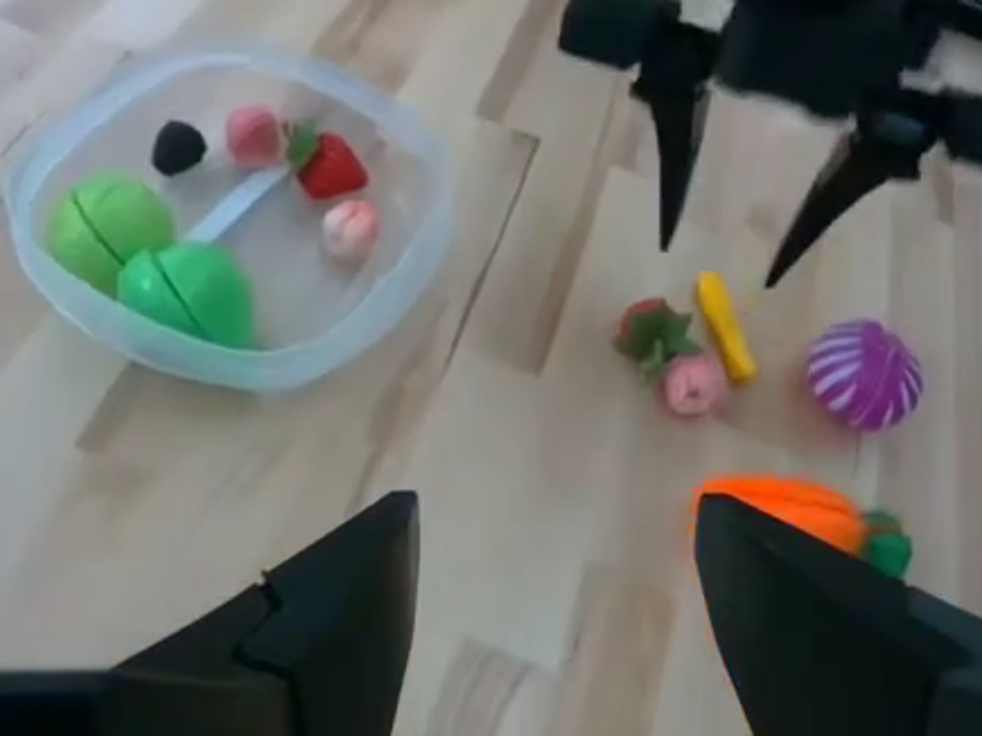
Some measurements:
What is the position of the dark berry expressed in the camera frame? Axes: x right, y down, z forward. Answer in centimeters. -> [-15.3, -11.9, 35.3]
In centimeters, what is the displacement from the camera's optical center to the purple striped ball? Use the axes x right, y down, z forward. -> [17.7, -1.0, 34.6]
